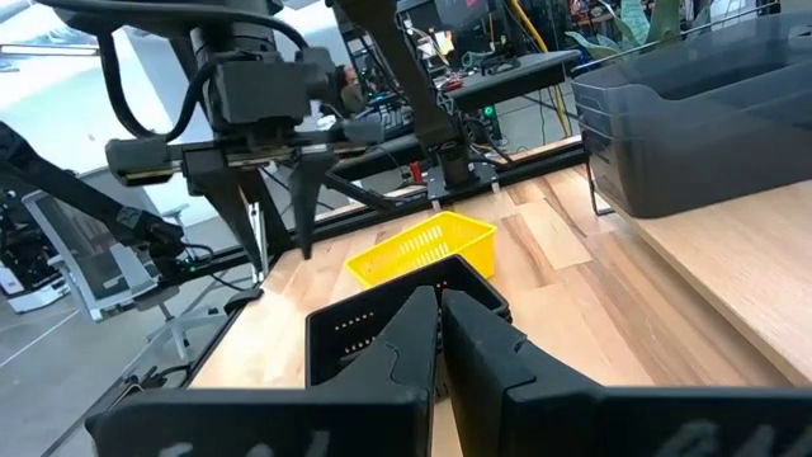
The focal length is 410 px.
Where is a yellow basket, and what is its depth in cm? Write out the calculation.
Position in the image: (449, 234)
Endpoints: (359, 253), (492, 242)
Span in the image = √((492 − 359)² + (253 − 242)²) = 133 px
True span ≈ 16.5 cm
Distance from the camera = focal length × true span / span in the image = 410 × 16.5 / 133 = 50.9 cm
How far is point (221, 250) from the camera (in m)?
0.832
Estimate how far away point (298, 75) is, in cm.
25.0
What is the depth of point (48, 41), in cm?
389.0
